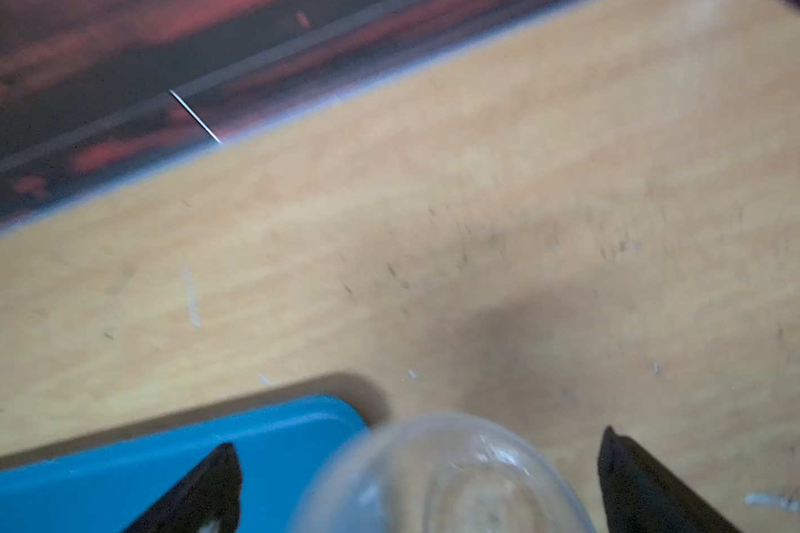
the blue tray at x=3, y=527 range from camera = 8.5 in
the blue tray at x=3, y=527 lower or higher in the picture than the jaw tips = lower
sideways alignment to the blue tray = 9.4 in left
